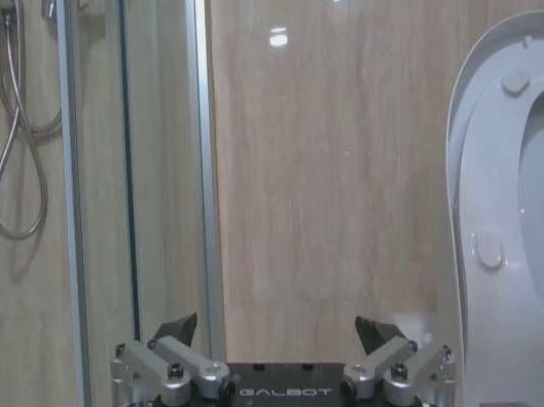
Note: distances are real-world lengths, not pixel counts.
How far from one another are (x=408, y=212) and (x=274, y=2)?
501 mm

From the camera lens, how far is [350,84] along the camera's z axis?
2.687 ft

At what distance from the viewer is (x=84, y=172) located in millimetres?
364

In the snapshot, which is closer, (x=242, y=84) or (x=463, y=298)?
(x=463, y=298)

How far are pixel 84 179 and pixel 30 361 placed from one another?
0.716 meters

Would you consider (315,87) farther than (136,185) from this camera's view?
Yes

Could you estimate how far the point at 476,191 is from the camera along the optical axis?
0.470 m

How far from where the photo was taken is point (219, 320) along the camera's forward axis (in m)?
0.791

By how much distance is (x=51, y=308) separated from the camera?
848 millimetres

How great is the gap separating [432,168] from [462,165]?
1.051ft

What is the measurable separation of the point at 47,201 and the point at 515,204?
1006mm

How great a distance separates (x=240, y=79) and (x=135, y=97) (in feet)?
1.386

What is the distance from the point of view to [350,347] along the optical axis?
770 mm

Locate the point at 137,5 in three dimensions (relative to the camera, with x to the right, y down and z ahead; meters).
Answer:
(-0.194, -0.212, 0.483)

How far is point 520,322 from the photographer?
419mm

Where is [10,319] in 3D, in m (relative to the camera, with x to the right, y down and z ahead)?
(-0.684, 0.227, 0.850)

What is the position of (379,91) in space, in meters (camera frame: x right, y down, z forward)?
(0.254, -0.199, 0.814)

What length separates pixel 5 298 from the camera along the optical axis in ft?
2.800

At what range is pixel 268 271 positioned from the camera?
79.5 cm

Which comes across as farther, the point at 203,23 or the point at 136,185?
the point at 203,23

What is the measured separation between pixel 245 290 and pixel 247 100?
0.346 metres
